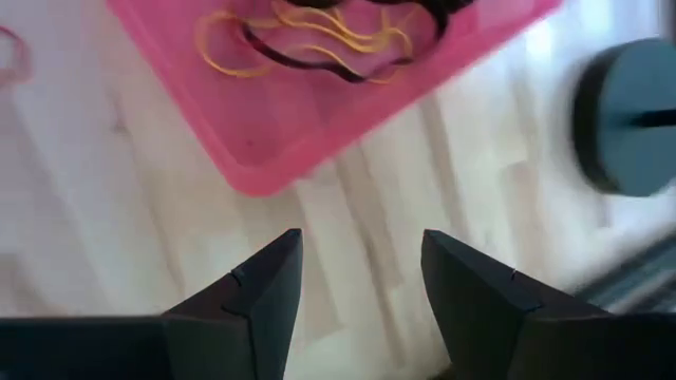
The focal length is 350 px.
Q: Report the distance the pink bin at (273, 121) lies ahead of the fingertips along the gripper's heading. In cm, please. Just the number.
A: 14.0
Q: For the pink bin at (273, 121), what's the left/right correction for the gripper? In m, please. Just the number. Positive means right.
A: -0.054
